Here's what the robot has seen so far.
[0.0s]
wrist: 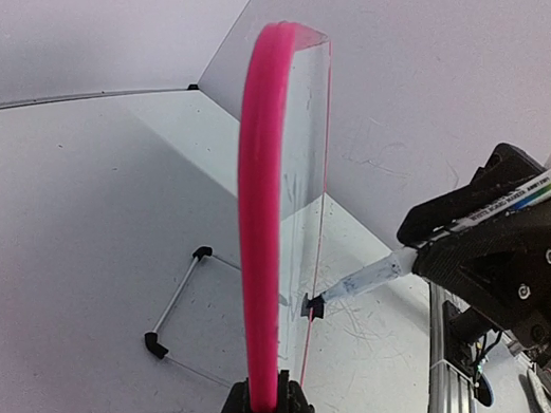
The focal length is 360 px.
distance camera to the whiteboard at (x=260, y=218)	5cm
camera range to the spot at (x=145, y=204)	42cm
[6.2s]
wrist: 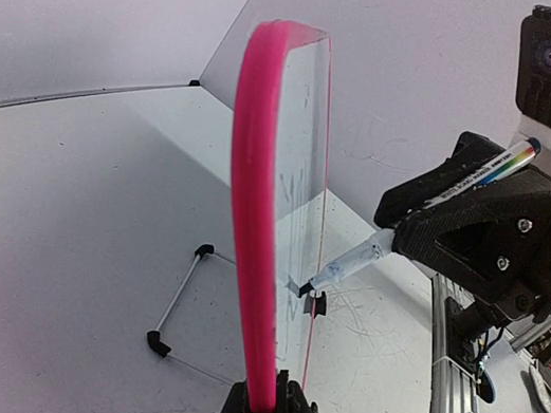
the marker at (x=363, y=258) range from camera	14cm
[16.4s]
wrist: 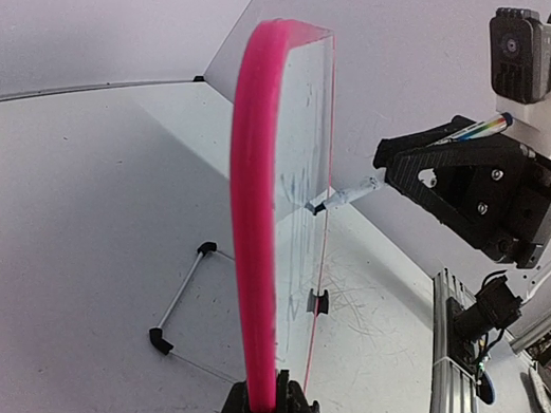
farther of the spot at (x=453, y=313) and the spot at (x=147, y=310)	the spot at (x=453, y=313)
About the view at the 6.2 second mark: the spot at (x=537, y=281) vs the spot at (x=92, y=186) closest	the spot at (x=537, y=281)
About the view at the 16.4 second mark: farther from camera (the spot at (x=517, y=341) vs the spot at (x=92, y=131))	the spot at (x=517, y=341)
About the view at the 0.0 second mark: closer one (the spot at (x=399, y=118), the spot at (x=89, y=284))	the spot at (x=89, y=284)
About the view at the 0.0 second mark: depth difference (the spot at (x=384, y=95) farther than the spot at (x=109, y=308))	43cm
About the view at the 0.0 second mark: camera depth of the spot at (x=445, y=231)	12cm
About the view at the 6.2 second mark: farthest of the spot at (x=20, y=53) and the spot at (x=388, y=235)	the spot at (x=20, y=53)
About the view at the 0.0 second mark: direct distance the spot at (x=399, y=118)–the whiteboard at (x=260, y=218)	74cm
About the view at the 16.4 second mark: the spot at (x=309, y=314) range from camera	43cm
